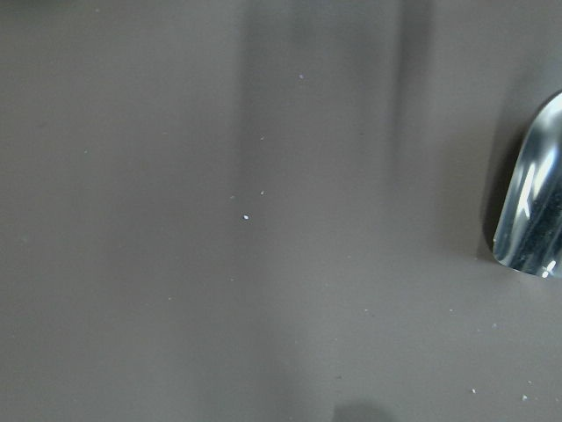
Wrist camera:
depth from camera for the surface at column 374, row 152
31.8 cm, roughly.
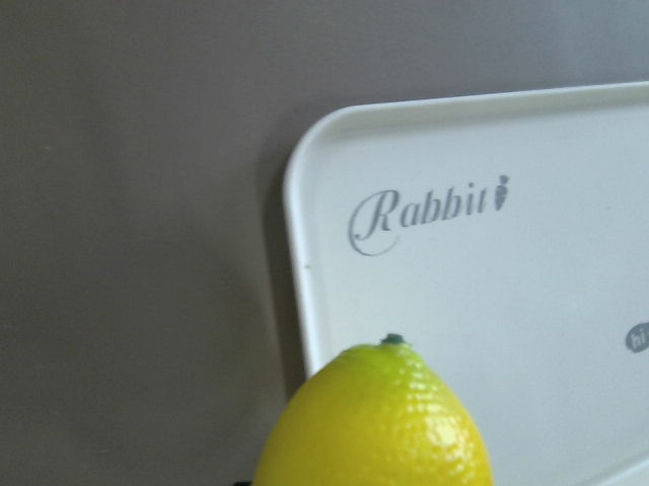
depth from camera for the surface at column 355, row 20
20.1 cm, roughly.
